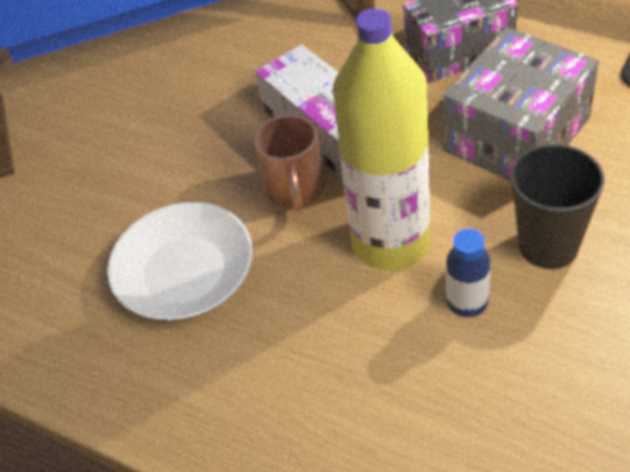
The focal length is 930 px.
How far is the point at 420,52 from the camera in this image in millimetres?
1198

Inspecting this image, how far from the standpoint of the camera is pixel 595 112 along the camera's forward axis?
3.759 ft

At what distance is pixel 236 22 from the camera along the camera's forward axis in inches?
52.59

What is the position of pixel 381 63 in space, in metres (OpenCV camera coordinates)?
(0.060, -0.154, 0.830)

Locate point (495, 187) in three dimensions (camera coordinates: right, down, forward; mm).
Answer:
(208, -57, 1088)

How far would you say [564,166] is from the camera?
3.218ft

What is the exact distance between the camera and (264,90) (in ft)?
3.84

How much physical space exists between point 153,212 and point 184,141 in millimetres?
142

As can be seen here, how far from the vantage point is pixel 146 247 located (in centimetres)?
107.6

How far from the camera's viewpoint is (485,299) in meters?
0.97

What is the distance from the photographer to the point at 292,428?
92.2 centimetres

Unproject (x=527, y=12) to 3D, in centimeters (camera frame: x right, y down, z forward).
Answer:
(29.0, -30.6, 127.8)

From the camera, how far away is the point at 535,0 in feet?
4.24
